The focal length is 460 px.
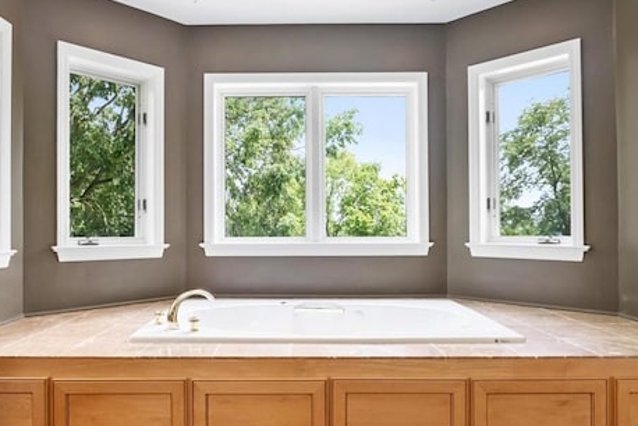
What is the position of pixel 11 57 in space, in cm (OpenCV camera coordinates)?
(-158, -80, 228)

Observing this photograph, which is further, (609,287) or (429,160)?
(429,160)

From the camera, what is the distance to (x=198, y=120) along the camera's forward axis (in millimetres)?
2984

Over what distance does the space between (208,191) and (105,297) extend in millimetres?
896

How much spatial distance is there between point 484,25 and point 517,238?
1340 millimetres

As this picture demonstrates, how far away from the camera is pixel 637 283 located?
2424 mm

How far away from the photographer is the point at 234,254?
2.97 meters

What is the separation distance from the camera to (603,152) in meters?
2.57

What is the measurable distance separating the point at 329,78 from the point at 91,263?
6.13 ft

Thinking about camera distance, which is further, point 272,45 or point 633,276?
point 272,45

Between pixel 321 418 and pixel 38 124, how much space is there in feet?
6.93

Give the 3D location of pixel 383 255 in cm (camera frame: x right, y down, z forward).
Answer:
(42, 28, 303)

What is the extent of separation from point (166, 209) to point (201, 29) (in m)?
1.20

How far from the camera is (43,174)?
2.44m

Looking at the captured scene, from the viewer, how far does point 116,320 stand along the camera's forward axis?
2.30 m

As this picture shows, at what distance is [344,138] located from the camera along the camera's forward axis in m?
3.10

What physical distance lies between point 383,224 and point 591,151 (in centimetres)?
124

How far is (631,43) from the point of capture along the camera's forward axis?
2446 mm

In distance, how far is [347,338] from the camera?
190 cm

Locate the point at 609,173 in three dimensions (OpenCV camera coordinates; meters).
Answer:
(1.56, -0.21, 2.56)

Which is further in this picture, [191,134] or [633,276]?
[191,134]
